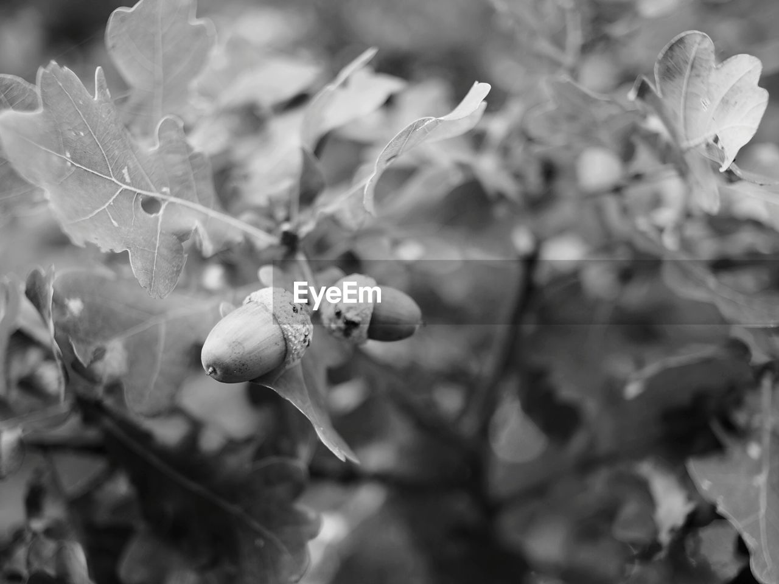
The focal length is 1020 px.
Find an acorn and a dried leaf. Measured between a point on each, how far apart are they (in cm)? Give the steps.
Acorn: at (258, 338), depth ≈ 23.2 cm
Dried leaf: at (705, 97), depth ≈ 24.7 cm
Offset across the image ≈ 12.2 cm
Depth offset = 24.7 − 23.2 = 1.5 cm
Total distance = √(offset across the image² + depth offset²) = √(12.2² + 1.5²) = 12.3 cm
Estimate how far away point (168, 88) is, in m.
0.296
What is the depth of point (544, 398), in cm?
35.8
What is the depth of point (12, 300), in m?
0.267
